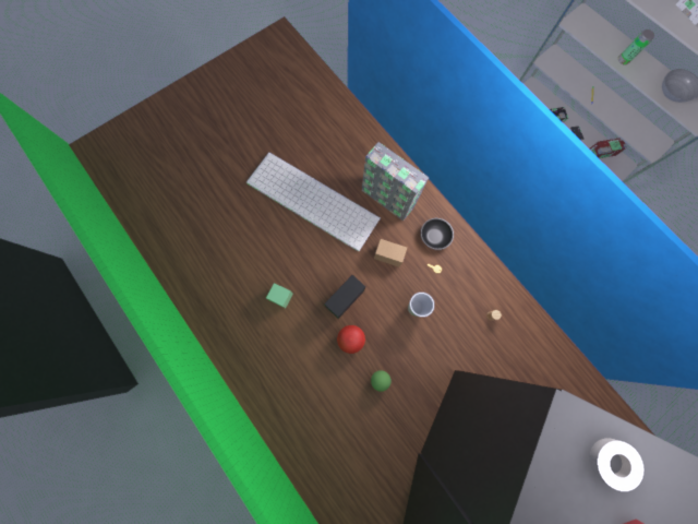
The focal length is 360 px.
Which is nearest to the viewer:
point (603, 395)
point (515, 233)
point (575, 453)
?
point (575, 453)

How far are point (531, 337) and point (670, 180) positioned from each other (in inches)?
75.12

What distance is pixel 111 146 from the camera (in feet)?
4.011

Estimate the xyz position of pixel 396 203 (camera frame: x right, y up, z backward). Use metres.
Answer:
(0.144, 0.177, -1.099)

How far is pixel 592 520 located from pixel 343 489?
2.132 feet

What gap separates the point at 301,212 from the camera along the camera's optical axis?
115.9 centimetres

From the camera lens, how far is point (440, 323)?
109.9 centimetres

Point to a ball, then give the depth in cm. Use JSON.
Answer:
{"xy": [381, 380], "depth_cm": 100.4}

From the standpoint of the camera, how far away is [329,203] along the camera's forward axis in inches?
46.08

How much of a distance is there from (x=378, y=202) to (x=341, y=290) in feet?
1.102

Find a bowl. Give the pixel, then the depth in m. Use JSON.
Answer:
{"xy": [436, 234], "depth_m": 1.162}

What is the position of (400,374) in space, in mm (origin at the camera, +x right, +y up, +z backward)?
(152, -331, -1063)

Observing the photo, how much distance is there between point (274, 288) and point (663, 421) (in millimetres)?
2142

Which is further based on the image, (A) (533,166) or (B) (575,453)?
(A) (533,166)

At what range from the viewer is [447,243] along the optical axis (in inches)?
44.71

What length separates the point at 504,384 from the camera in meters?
0.727

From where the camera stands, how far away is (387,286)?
3.686 feet

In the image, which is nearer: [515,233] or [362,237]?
[362,237]

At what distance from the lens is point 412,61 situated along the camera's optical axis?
1.409 metres

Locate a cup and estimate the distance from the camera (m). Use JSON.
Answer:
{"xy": [421, 305], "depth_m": 1.107}

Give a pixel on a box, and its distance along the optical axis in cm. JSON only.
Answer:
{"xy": [345, 296], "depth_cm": 102.9}
